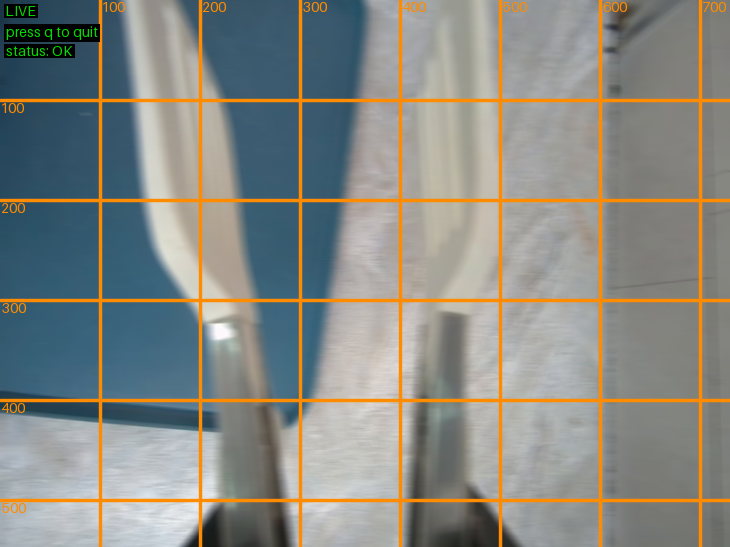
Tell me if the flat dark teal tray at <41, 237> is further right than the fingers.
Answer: no
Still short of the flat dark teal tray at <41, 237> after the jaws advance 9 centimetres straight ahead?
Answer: yes
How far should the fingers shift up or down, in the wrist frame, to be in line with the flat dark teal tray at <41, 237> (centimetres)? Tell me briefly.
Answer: It's 2.4 centimetres up.
